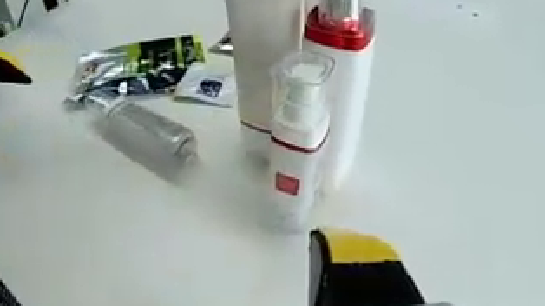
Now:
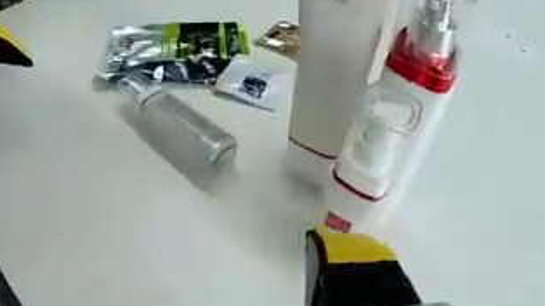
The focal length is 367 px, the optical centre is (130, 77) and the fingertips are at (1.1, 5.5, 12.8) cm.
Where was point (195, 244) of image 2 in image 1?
[168, 229]
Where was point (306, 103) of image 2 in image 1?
[246, 87]
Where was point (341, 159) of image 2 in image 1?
[275, 123]
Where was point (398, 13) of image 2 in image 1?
out of view
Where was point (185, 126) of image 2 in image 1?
[147, 128]
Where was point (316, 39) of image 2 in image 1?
[243, 29]
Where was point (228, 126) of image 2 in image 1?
[186, 122]
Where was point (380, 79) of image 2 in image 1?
[302, 51]
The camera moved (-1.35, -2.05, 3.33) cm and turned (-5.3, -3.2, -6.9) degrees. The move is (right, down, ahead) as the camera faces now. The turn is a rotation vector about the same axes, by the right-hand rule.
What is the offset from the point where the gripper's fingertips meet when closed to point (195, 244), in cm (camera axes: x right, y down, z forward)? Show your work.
Same point in image 1: (168, 229)
Lens distortion: too large to triangulate
Depth ~ 21.4 cm
Right of the camera ~ 4.1 cm
Down from the camera ~ 10.6 cm
From the fingertips = (right, down, depth) - fingertips = (4.1, 10.6, 21.4) - (1.1, 5.5, 12.8) = (3.0, 5.1, 8.6) cm
Between the fingers? no
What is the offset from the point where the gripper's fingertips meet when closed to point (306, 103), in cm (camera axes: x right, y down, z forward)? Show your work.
Same point in image 1: (246, 87)
Lens distortion: too large to triangulate
Depth ~ 20.7 cm
Right of the camera ~ 10.8 cm
Down from the camera ~ 1.6 cm
From the fingertips = (right, down, depth) - fingertips = (10.8, 1.6, 20.7) - (1.1, 5.5, 12.8) = (9.7, -3.9, 7.9) cm
Between the fingers? no
